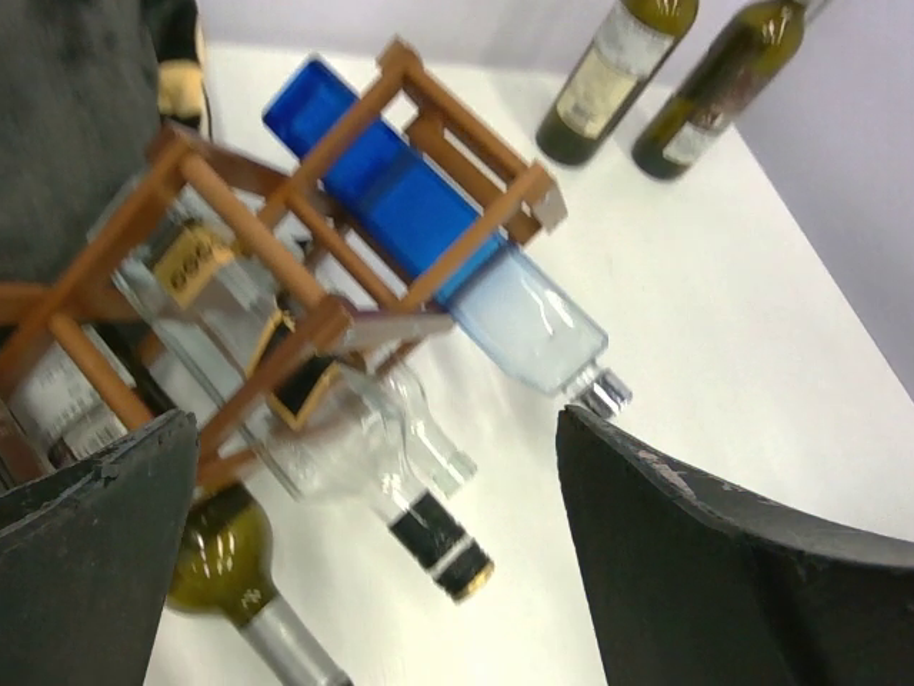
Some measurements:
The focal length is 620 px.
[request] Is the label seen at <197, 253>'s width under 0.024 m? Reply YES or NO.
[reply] NO.
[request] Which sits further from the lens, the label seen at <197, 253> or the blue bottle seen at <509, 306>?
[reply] blue bottle
